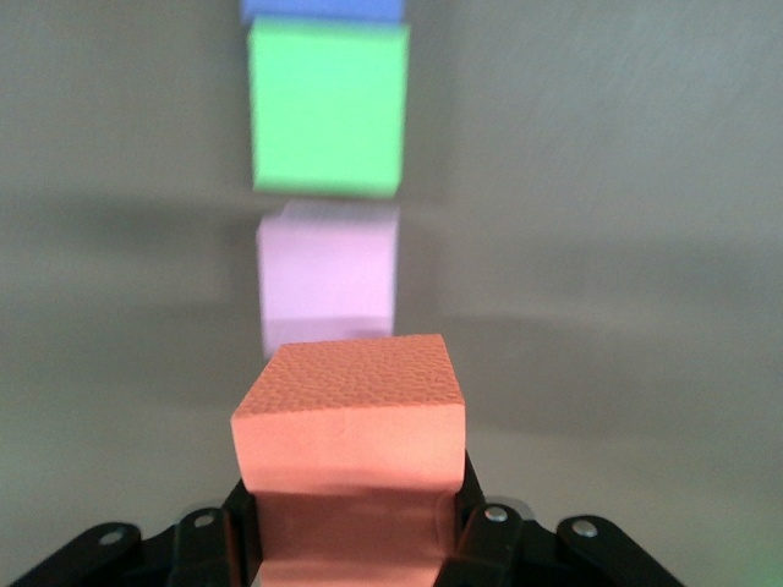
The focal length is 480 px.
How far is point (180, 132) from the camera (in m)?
0.247
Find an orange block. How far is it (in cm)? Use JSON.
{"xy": [349, 427], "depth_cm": 11.8}
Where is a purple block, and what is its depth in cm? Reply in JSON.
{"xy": [327, 253], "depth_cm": 21.1}
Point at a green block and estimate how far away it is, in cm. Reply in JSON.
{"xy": [327, 80], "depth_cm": 19.3}
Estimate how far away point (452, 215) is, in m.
0.259
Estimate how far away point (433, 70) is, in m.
0.234
